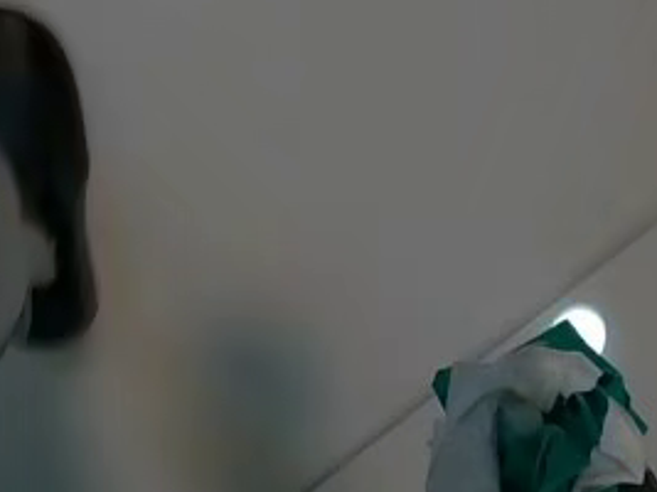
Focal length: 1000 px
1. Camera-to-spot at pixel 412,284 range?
around 644 millimeters
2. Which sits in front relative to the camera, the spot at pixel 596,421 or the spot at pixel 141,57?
the spot at pixel 596,421
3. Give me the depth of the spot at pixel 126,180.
around 611 millimeters
